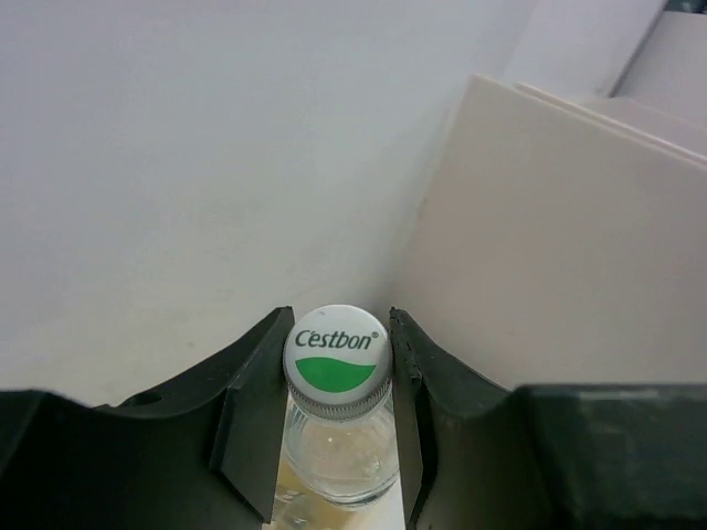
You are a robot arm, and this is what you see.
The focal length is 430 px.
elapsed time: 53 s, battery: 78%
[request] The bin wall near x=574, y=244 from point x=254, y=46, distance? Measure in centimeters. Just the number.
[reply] 60.4
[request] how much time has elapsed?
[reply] 53 seconds
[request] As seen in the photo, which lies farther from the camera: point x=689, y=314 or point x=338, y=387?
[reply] point x=689, y=314
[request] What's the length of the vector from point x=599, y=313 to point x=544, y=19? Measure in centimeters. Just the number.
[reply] 60.2
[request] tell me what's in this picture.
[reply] a dark two-fingered gripper is holding a clear bottle by its neck, with plain pale surfaces behind it.
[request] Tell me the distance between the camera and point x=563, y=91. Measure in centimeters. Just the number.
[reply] 119.9
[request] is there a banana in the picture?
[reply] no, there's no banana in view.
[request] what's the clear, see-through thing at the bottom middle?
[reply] it's a plastic bottle.
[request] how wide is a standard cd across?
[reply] about 12 centimeters
